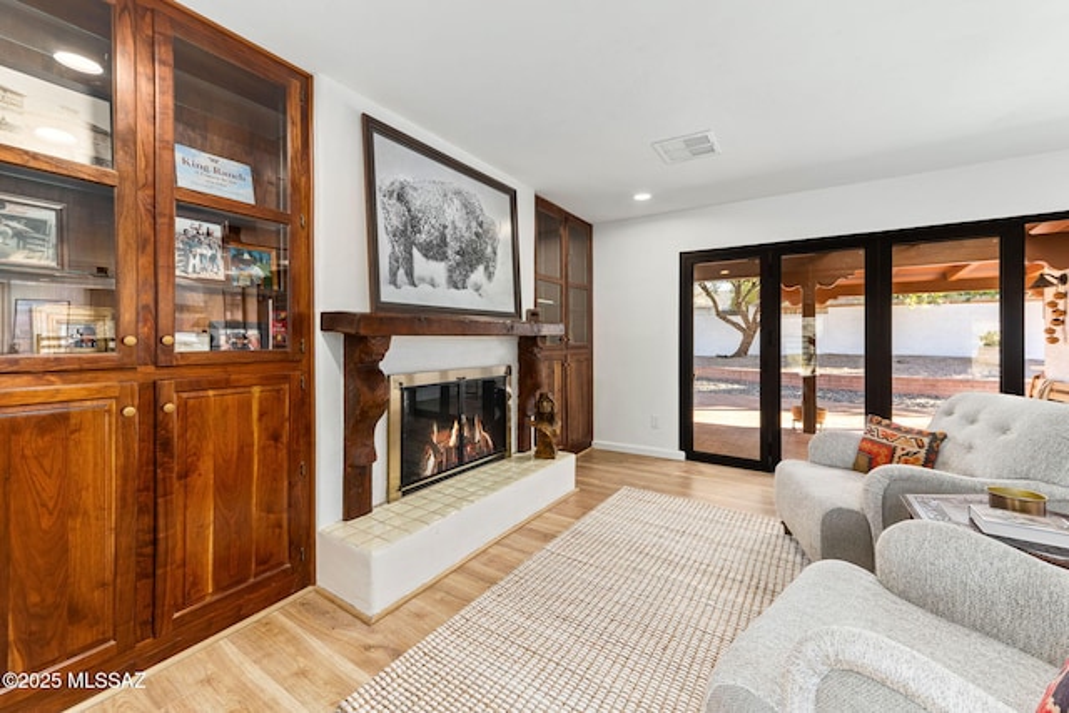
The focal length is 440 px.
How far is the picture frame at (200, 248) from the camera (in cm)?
175.3
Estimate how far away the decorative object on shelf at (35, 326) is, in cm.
136.7
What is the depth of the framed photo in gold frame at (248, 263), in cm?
193.1
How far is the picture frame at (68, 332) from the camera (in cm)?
144.8
